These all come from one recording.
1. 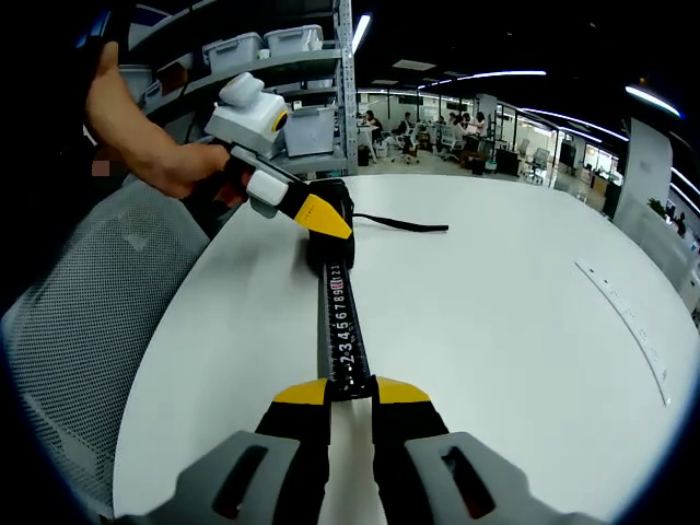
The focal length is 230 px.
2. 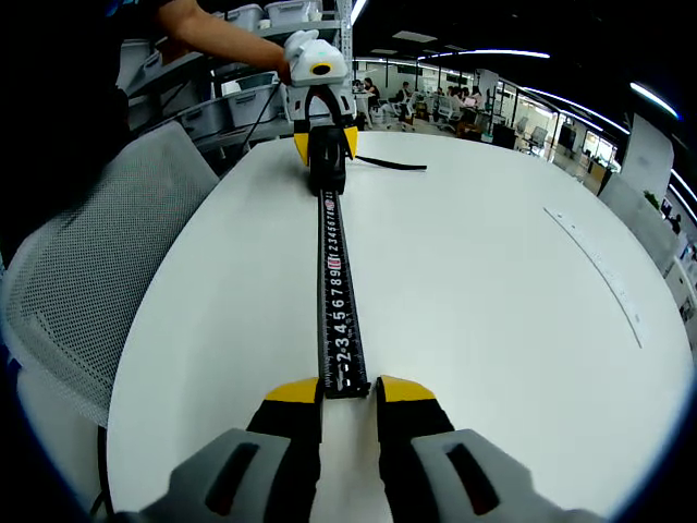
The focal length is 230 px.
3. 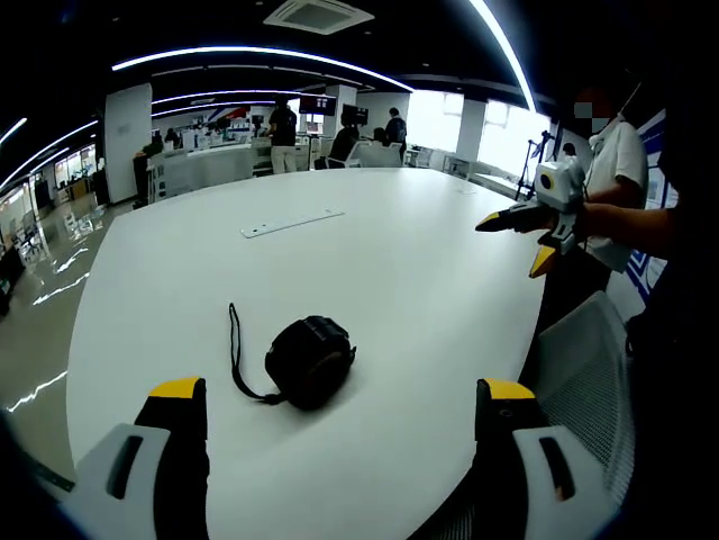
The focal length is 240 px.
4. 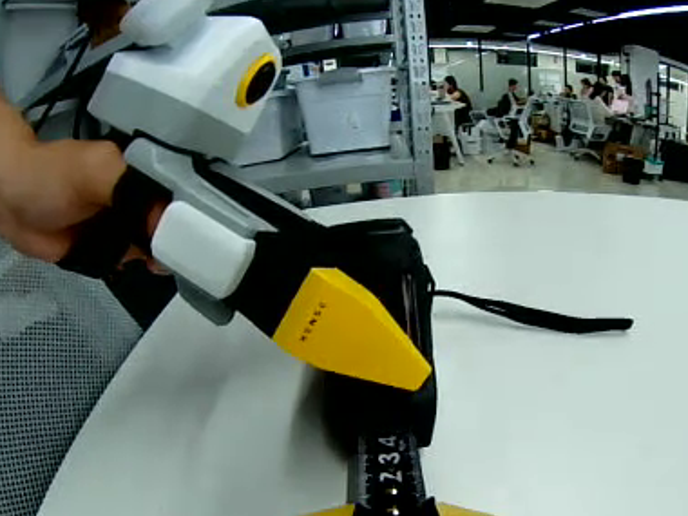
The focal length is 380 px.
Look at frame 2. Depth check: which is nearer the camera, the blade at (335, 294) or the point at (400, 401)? The point at (400, 401)
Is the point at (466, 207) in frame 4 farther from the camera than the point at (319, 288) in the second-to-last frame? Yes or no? Yes
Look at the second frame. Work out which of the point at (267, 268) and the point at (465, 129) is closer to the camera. The point at (267, 268)
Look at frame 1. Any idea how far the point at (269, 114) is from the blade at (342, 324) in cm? 20.8 centimetres
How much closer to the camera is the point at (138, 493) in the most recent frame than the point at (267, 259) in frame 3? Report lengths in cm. 29.7 centimetres
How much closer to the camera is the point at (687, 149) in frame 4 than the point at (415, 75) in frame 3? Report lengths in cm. 102.6 centimetres
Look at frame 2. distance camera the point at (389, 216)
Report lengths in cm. 25.1 centimetres
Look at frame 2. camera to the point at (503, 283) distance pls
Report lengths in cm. 17.9 centimetres
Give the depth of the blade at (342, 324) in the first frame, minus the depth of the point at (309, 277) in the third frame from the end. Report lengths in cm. -3.9 centimetres
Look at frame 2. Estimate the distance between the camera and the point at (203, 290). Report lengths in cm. 17.5 centimetres
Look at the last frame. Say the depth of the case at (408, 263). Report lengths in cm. 15.0 centimetres
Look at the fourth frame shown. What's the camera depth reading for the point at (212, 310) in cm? 14.5 centimetres
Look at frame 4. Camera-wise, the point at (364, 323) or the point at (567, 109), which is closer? The point at (364, 323)
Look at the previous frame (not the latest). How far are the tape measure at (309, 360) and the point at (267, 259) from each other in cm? 30.1 centimetres
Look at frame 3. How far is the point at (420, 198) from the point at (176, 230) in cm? 91.1 centimetres
